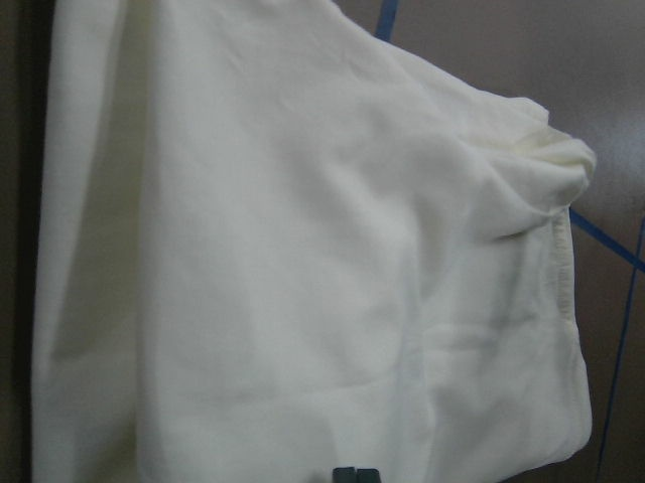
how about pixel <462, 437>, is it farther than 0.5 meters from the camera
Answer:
No
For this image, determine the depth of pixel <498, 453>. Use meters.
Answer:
0.285 meters, roughly.
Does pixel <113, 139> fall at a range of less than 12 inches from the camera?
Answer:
Yes
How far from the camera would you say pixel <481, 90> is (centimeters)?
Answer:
I'd estimate 28.7 centimeters.
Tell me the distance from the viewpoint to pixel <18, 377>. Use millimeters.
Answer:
That's 145 millimeters.
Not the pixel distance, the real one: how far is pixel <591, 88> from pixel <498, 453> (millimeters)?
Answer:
The distance is about 296 millimeters.
